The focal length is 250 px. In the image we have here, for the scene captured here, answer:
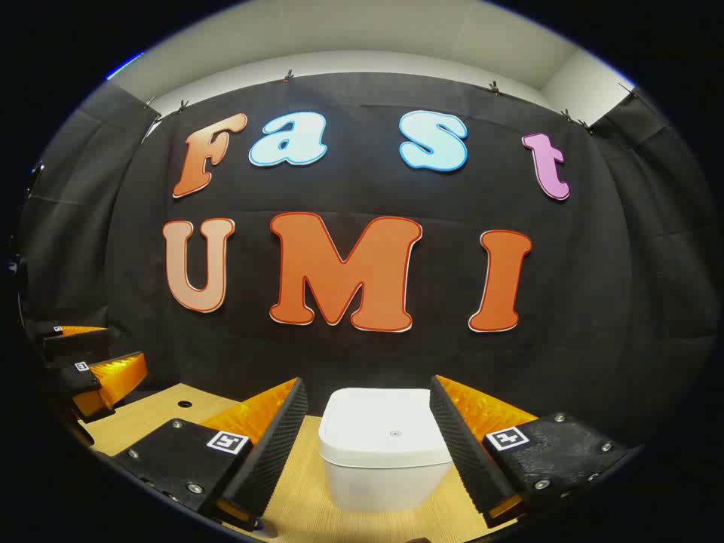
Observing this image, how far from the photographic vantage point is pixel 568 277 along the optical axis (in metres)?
0.493

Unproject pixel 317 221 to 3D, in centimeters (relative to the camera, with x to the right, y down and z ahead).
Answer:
(-9.4, -12.2, 50.3)

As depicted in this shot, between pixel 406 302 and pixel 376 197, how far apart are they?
0.265 meters

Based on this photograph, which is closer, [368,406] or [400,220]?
[368,406]

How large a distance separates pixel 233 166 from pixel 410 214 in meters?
0.476

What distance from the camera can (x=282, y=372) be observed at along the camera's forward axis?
541mm

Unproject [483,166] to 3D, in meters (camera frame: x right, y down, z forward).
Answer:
(0.300, -0.298, 0.490)

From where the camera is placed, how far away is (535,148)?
1.546ft

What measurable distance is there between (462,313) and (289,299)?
395mm

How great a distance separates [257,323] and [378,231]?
369 mm

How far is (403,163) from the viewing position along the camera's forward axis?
0.497m

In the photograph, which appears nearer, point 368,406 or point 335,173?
point 368,406

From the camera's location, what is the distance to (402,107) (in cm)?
49.3

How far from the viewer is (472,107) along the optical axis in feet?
1.579

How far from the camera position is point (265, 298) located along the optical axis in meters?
0.523

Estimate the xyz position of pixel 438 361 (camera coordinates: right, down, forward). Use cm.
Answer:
(18.7, 24.9, 53.1)

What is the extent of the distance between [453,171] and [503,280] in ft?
1.034

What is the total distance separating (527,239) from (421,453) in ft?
1.844

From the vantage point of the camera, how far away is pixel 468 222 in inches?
19.67

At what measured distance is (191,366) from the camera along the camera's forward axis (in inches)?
21.78
